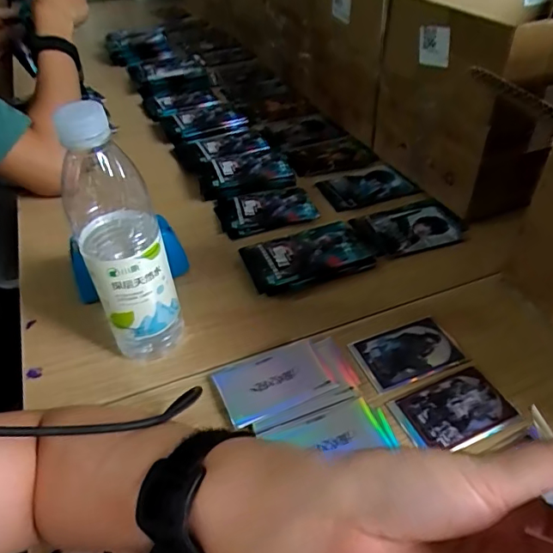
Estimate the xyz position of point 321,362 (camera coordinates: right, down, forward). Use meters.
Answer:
(0.040, 0.077, 0.445)

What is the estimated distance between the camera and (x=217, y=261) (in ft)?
1.84

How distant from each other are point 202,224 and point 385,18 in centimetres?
35.0

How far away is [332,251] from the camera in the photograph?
21.15 inches

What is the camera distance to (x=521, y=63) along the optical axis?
497mm

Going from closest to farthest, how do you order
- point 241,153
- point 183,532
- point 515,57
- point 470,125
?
1. point 183,532
2. point 515,57
3. point 470,125
4. point 241,153

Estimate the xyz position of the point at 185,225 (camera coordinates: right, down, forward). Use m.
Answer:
(-0.111, -0.063, 0.612)

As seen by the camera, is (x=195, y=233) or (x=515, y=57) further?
(x=195, y=233)

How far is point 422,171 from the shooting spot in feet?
2.06

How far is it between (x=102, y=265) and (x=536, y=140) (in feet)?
1.58

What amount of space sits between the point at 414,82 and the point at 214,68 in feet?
1.91

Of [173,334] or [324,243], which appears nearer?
[173,334]

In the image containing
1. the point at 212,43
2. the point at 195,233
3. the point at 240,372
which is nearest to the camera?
the point at 240,372

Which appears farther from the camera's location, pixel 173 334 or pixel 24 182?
pixel 24 182

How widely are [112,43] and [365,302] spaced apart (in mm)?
967

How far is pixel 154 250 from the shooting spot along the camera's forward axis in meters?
0.39

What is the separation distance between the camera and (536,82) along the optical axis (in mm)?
525

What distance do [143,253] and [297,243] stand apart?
0.695ft

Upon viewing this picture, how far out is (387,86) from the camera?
0.66 metres

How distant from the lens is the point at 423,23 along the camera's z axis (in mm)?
564

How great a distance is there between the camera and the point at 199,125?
30.95 inches

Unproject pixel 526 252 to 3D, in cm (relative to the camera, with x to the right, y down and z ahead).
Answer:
(24.2, -2.4, 48.2)

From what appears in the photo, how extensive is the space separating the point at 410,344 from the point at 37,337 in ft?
1.19
